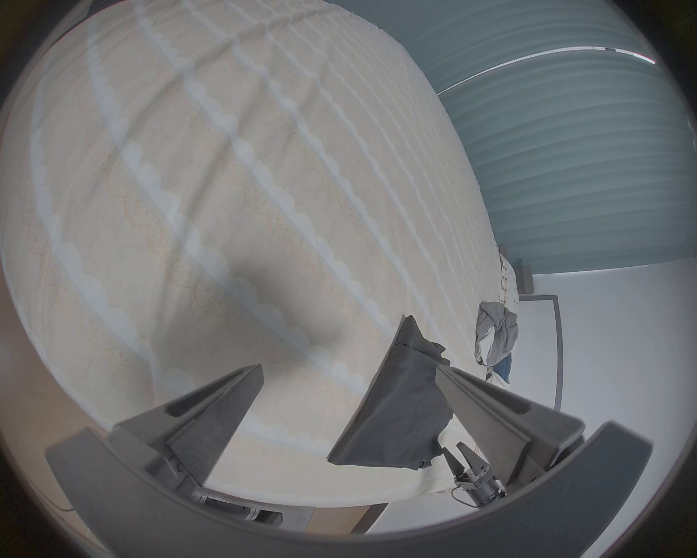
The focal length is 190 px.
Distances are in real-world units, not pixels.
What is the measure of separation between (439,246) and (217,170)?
1.210 feet

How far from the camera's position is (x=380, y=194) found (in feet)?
0.770

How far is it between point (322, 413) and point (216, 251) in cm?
16.6

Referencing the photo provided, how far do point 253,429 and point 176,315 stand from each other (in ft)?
0.334

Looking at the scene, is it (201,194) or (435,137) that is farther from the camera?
(435,137)

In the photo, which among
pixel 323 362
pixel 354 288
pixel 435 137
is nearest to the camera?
pixel 323 362

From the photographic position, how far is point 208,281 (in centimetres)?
10.8

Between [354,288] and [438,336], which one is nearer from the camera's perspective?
[354,288]

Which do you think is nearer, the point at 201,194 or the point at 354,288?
the point at 201,194

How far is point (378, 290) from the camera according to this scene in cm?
22.0

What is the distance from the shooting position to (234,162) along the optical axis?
11.9 centimetres

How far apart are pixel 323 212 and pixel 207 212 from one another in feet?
0.332

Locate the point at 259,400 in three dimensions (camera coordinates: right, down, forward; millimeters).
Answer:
(-68, 92, 121)

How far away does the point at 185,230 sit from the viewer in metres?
0.098

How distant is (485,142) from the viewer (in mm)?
940

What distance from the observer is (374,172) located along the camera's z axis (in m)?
0.231

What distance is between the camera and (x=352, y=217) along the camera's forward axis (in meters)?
0.199

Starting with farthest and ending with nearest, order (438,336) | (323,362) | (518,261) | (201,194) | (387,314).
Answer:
(518,261), (438,336), (387,314), (323,362), (201,194)

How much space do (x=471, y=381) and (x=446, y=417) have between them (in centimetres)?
36.9

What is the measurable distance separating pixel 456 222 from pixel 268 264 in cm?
48.7

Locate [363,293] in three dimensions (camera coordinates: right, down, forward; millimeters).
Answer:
(17, 15, 203)

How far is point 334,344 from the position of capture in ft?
0.567

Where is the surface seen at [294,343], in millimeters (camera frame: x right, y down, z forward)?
(-44, 52, 146)
